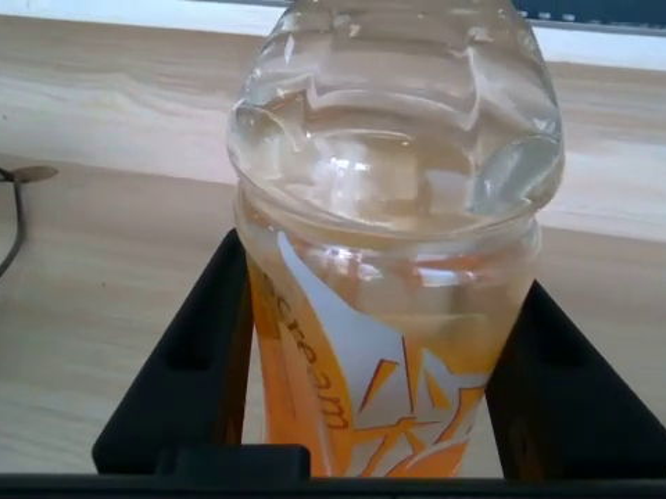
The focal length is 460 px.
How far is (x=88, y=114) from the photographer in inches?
18.96

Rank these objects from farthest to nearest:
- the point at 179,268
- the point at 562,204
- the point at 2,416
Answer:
the point at 562,204
the point at 179,268
the point at 2,416

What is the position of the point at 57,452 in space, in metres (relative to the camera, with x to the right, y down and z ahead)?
(-0.130, 0.096, 0.211)

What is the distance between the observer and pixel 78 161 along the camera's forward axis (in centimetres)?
51.1

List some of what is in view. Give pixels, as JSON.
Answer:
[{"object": "bottle", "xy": [391, 208]}]

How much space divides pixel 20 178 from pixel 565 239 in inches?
21.41

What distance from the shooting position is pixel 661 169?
1.274ft

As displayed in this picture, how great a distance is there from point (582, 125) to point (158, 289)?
0.36 meters

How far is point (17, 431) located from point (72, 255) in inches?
6.67

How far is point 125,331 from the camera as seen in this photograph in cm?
28.4

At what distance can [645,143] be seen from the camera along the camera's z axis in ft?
1.25

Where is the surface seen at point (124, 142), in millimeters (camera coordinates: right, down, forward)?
(-227, -117, 489)

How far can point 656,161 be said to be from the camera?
15.17 inches

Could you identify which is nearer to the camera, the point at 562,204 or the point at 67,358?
the point at 67,358

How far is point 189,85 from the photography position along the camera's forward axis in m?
0.44

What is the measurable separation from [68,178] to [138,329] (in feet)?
0.91

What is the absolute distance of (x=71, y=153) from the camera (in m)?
0.51

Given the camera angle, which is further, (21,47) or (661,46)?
(21,47)
